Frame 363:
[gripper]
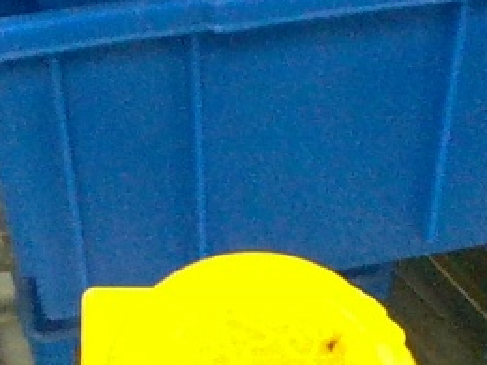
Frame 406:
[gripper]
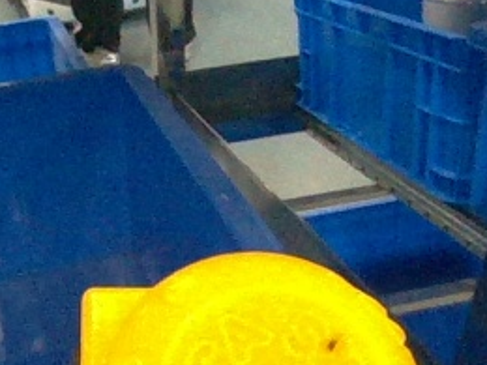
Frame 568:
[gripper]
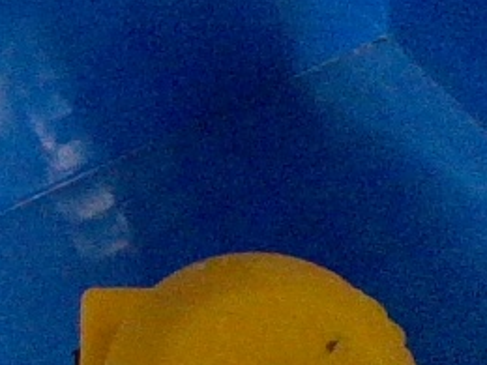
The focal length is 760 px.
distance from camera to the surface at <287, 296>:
0.07 metres
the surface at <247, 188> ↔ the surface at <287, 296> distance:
0.28 metres
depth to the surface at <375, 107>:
0.37 metres
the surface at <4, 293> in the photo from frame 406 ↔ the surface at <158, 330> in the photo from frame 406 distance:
0.58 metres
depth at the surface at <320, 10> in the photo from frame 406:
1.00 metres
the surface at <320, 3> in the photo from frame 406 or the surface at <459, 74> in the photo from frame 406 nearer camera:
The surface at <459, 74> in the photo from frame 406
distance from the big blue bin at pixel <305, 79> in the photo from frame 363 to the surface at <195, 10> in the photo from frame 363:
0.07 metres
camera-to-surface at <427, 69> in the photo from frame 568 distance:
0.37 metres
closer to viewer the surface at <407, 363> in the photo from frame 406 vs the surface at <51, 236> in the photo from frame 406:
The surface at <407, 363> in the photo from frame 406
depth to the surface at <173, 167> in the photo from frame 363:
0.39 metres
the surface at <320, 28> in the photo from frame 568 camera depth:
0.38 metres
